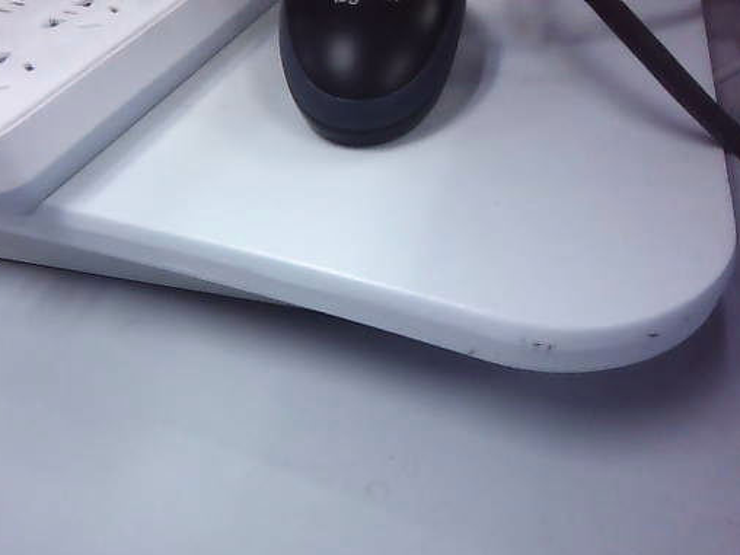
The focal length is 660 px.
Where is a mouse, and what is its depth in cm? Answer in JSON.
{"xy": [370, 66], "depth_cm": 20.1}
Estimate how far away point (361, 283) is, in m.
0.17
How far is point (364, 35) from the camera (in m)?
0.20
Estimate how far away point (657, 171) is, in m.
0.19
